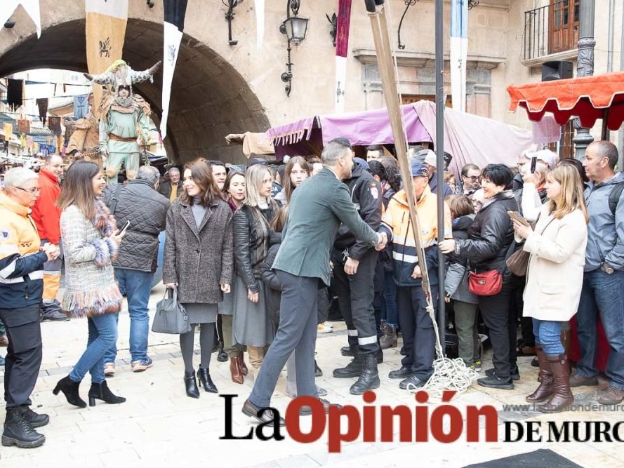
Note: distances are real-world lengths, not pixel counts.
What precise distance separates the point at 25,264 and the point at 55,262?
4393 millimetres

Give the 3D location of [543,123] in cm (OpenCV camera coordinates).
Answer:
(260, -124, 724)

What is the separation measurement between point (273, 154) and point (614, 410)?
26.4 ft

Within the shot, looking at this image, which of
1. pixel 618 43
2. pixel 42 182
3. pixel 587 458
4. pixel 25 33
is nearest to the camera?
pixel 587 458

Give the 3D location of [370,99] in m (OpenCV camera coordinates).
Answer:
(1.25, -2.90, 13.94)

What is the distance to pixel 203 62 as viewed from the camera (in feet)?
44.1

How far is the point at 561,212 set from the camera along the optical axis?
4.67 metres

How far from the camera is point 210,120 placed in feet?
51.9

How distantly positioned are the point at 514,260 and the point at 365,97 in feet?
31.0

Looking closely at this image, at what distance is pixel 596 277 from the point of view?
497 centimetres

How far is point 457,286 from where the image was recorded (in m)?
5.47

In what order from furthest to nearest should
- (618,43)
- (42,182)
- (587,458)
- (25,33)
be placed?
1. (618,43)
2. (25,33)
3. (42,182)
4. (587,458)

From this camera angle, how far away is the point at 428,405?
16.1 feet

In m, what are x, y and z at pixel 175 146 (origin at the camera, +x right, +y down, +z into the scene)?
(-3.99, -2.56, 19.05)

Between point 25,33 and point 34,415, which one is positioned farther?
point 25,33

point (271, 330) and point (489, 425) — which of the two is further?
point (271, 330)

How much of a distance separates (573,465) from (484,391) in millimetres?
1389

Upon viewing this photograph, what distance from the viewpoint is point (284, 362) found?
4627mm

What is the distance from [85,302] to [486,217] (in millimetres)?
3159

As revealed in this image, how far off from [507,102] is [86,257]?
1287cm

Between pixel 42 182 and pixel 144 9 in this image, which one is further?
pixel 144 9

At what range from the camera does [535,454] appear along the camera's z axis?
4074 millimetres

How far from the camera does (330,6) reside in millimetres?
13487
